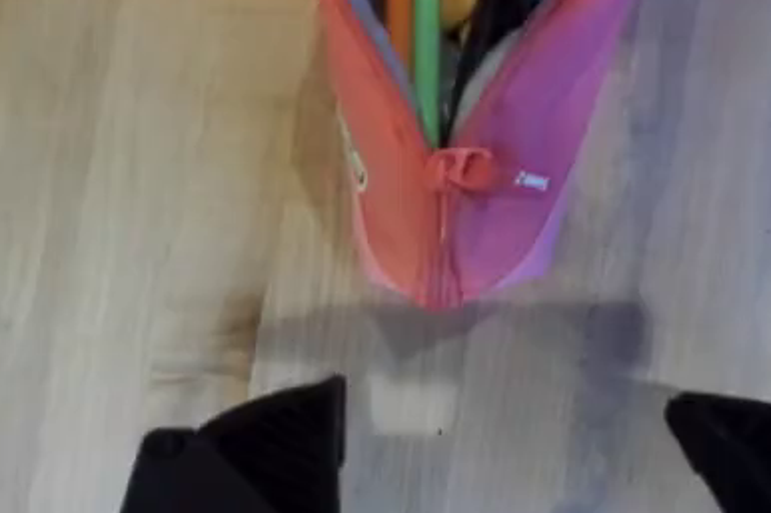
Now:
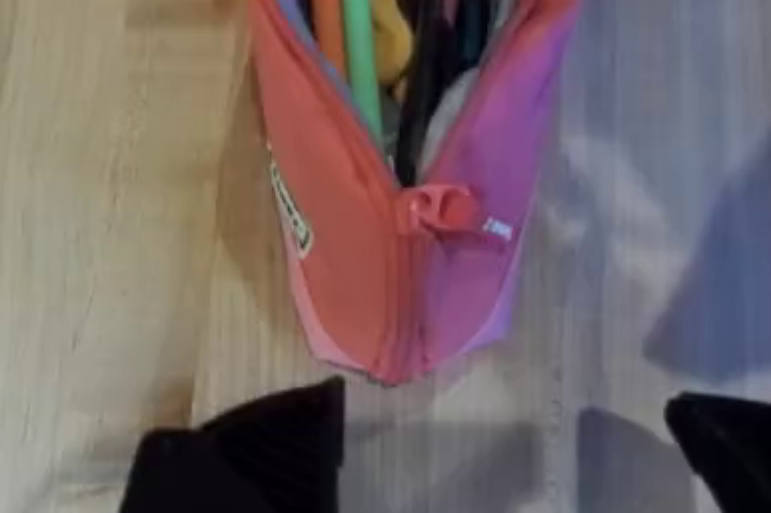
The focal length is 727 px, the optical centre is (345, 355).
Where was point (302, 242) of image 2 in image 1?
[360, 178]
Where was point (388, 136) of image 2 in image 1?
[444, 84]
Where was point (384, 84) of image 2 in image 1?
[447, 30]
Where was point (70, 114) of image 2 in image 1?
[171, 44]
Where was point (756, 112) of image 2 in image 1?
out of view
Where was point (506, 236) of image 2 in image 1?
[541, 187]
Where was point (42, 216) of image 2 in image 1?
[145, 138]
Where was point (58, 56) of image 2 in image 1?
out of view
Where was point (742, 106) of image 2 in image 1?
out of view
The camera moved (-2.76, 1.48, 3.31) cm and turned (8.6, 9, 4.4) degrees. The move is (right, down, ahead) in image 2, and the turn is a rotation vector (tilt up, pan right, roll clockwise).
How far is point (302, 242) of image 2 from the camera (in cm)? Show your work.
Match in image 1: (360, 178)
Lens distortion: small
Corrected for the turn = (360, 178) rotated by (-8.6, -9, -4.4) degrees = (237, 293)
Parallax in x = 237 - 302 = -65 px
Pixels from centre = 237 - 345 = -108 px
Depth = (focal length × move right - pixels from centre × move ahead) / parallax = (727 × (-2.76) - (-108) × 3.31) / (-65) = (-2006.52 - (-357.48)) / (-65) = -1649.04 / (-65) = 25.4 cm
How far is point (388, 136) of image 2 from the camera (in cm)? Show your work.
Match in image 1: (444, 84)
Lens distortion: small
Corrected for the turn = (444, 84) rotated by (-8.6, -9, -4.4) degrees = (311, 202)
Parallax in x = 311 - 388 = -77 px
Pixels from centre = 311 - 345 = -34 px
Depth = (focal length × move right - pixels from centre × move ahead) / parallax = (727 × (-2.76) - (-34) × 3.31) / (-77) = (-2006.52 - (-112.54)) / (-77) = -1893.98 / (-77) = 24.6 cm
